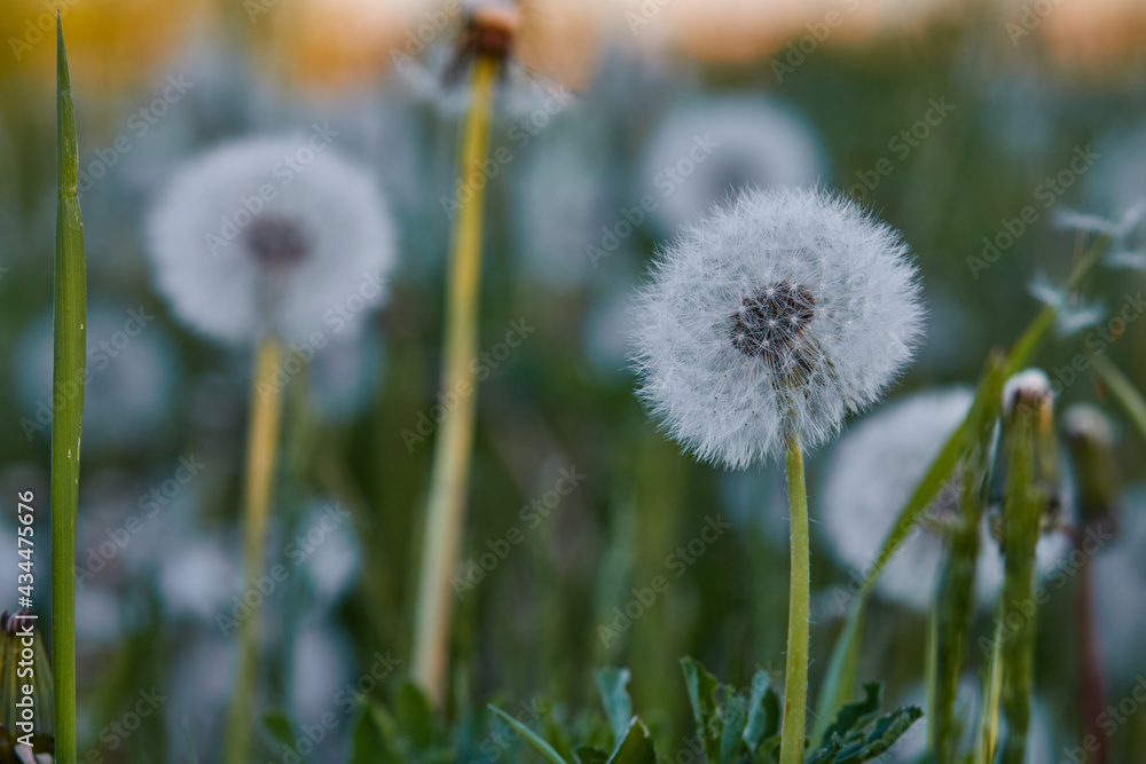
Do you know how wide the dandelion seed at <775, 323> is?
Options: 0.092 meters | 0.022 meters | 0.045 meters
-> 0.045 meters
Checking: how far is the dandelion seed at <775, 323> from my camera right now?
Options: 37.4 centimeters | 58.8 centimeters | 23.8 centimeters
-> 23.8 centimeters
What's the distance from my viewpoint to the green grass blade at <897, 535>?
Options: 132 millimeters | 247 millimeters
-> 247 millimeters
